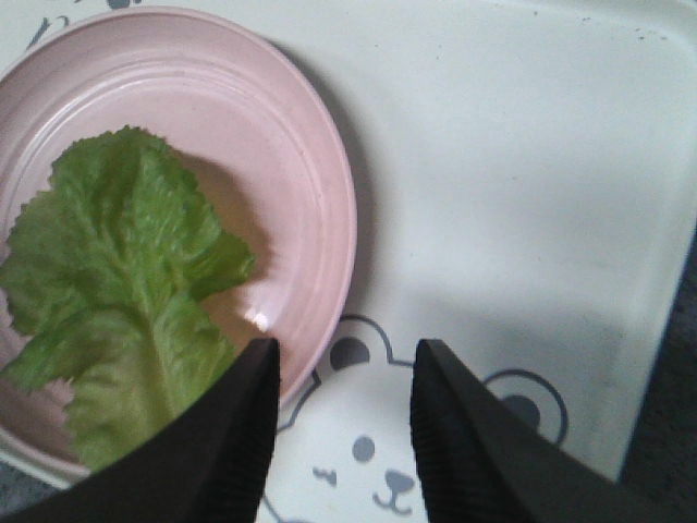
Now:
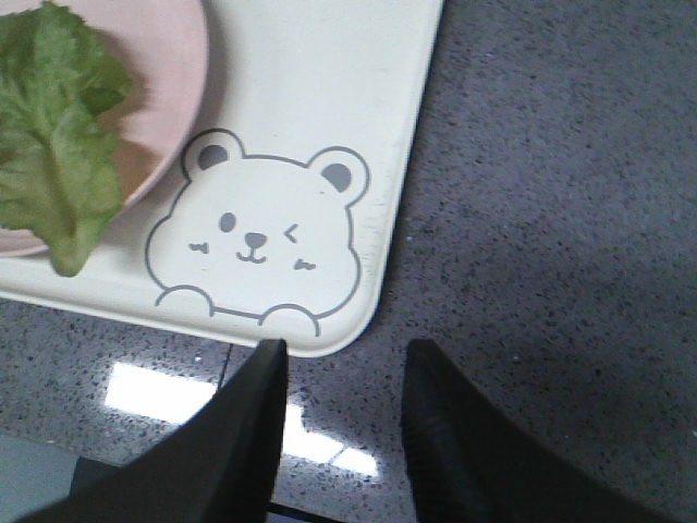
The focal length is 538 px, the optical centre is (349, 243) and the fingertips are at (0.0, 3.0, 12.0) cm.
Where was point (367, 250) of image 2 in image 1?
out of view
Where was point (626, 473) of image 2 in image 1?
out of view
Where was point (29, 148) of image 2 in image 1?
[126, 341]
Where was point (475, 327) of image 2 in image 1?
out of view
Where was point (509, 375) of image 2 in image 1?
out of view
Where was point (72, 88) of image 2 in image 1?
[179, 268]
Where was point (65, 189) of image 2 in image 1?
[167, 407]
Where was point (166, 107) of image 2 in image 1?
[294, 280]
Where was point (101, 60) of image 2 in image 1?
[218, 240]
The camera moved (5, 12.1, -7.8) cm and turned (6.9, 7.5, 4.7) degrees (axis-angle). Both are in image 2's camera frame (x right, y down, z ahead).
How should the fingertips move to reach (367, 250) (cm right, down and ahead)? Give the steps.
Match in image 1: out of view, so can't triangulate
Depth by eye ≈ 27.2 cm
Right of the camera = (x − centre x) × depth ÷ focal length = (367 − 349) × 27.2 ÷ 538 = 0.9 cm
Down from the camera = (y − centre y) × depth ÷ focal length = (250 − 243) × 27.2 ÷ 538 = 0.4 cm
Offset = (right, down, depth) − fingertips = (0.9, 0.4, 27.2) − (0.0, 3.0, 12.0) = (0.9, -2.6, 15.2) cm
Is that point where the fingertips would close? no
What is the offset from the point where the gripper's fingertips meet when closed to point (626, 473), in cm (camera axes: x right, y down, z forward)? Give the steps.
Match in image 1: out of view, so can't triangulate
Depth by eye ≈ 24.2 cm
Right of the camera ≈ 12.3 cm
Down from the camera ≈ 10.2 cm
Offset = (right, down, depth) − fingertips = (12.3, 10.2, 24.2) − (0.0, 3.0, 12.0) = (12.3, 7.2, 12.2) cm
Is that point where the fingertips would close? no
